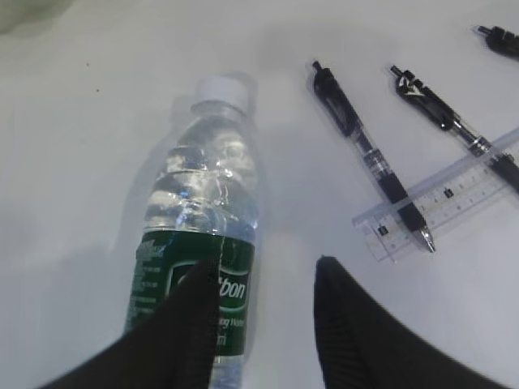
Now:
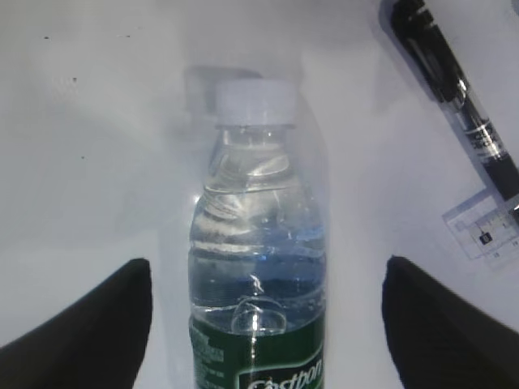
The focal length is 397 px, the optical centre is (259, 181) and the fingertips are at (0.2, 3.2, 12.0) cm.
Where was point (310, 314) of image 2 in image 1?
[244, 233]
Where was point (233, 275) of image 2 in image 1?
[185, 186]
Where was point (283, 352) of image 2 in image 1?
[214, 251]
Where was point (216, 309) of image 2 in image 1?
[166, 214]
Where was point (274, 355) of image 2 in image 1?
[207, 251]
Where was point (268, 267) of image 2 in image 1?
[214, 184]
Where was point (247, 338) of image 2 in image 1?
[187, 233]
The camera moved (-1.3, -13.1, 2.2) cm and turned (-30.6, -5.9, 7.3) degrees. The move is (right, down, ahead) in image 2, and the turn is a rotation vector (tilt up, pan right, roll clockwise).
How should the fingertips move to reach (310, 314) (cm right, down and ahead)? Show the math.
Same point in image 1: (244, 233)
Lens distortion: small
Without the rotation = (244, 233) rotated by (30.6, 5.9, -7.3) degrees = (279, 11)
Parallax in y = 11 - 314 = -303 px
Pixels from centre = 11 - 181 = -170 px
Depth = (focal length * move down - pixels from centre * move ahead) / parallax = (397 * (-13.1) - (-170) * 2.2) / (-303) = (-5200.7 - (-374)) / (-303) = -4826.7 / (-303) = 15.9 cm
Right of the camera = (x - centre x) * depth / focal length = (310 - 259) * 15.9 / 397 = 2.0 cm
Down from the camera = (y - centre y) * depth / focal length = (314 - 181) * 15.9 / 397 = 5.3 cm
Offset = (right, down, depth) - fingertips = (2.0, 5.3, 15.9) - (0.2, 3.2, 12.0) = (1.8, 2.1, 3.9) cm
Is that point where the fingertips would close? no
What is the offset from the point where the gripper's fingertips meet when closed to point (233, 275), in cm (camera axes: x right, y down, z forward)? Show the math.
Same point in image 1: (185, 186)
Lens distortion: small
Without the rotation = (185, 186) rotated by (30.6, 5.9, -7.3) degrees = (206, -36)
Parallax in y = -36 - 275 = -311 px
Pixels from centre = -36 - 181 = -217 px
Depth = (focal length * move down - pixels from centre * move ahead) / parallax = (397 * (-13.1) - (-217) * 2.2) / (-311) = (-5200.7 - (-477.4)) / (-311) = -4723.3 / (-311) = 15.2 cm
Right of the camera = (x - centre x) * depth / focal length = (233 - 259) * 15.2 / 397 = -1.0 cm
Down from the camera = (y - centre y) * depth / focal length = (275 - 181) * 15.2 / 397 = 3.6 cm
Offset = (right, down, depth) - fingertips = (-1.0, 3.6, 15.2) - (0.2, 3.2, 12.0) = (-1.2, 0.4, 3.2) cm
Is that point where the fingertips would close? no
